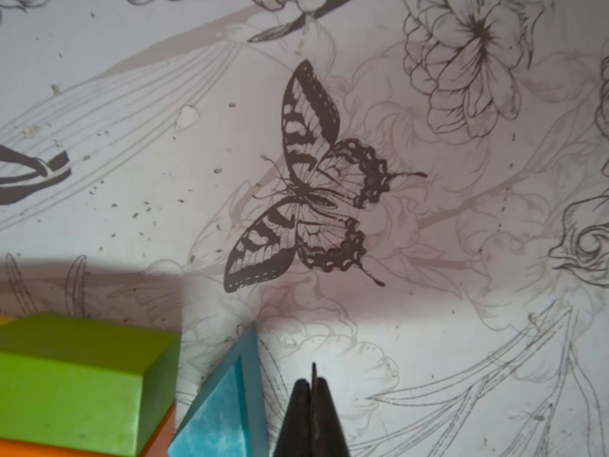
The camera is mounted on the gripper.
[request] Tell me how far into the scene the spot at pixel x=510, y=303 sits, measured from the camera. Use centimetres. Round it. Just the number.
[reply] 13
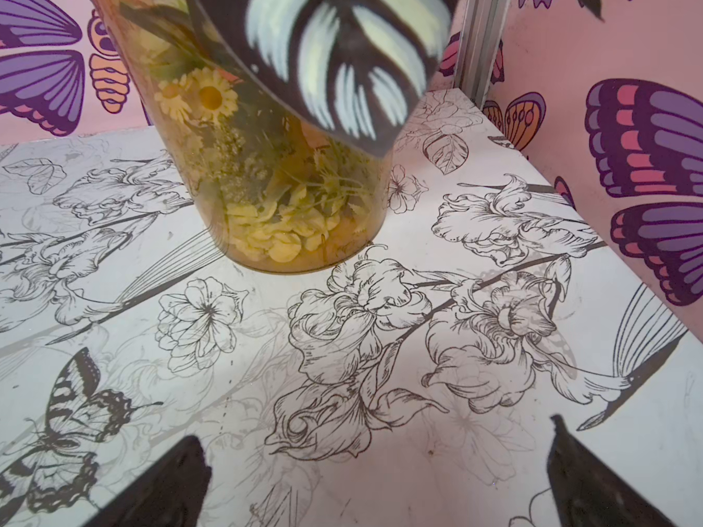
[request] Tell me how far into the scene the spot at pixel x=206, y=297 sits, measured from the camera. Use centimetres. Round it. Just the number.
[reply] 24
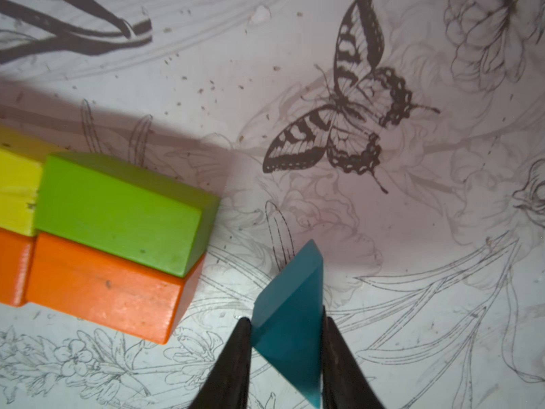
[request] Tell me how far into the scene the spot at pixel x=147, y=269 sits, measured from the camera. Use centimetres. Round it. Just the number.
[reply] 10
